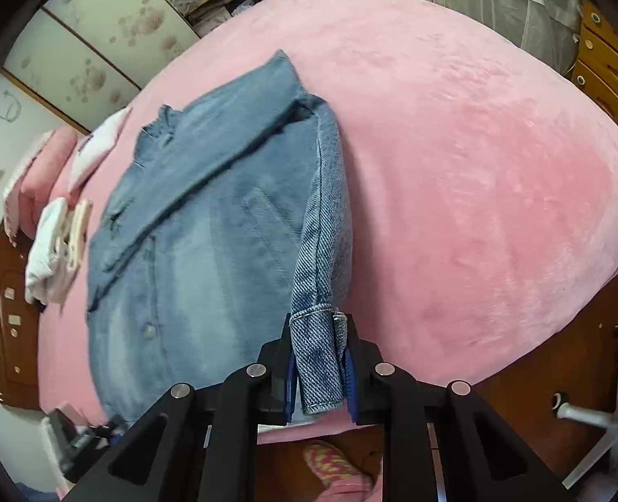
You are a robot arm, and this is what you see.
<question>What's the depth of pixel column 374, row 118 in this frame? In centimeters, please.</question>
<answer>19.2 cm.</answer>
<question>What's the distance to pixel column 170, row 401 from the camera position? In centimeters, please.</question>
<answer>6.2 cm.</answer>
<question>Based on this photo, what's the distance between pixel column 325, row 270 and pixel column 200, row 396? In centimeters, please.</question>
<answer>7.2 cm.</answer>
<question>Does pixel column 472, row 316 lie beyond 17 cm of the camera?</question>
<answer>Nope.</answer>
<question>How far away from the viewer does pixel column 325, row 270 sit? In centimeters, please.</question>
<answer>10.8 cm.</answer>
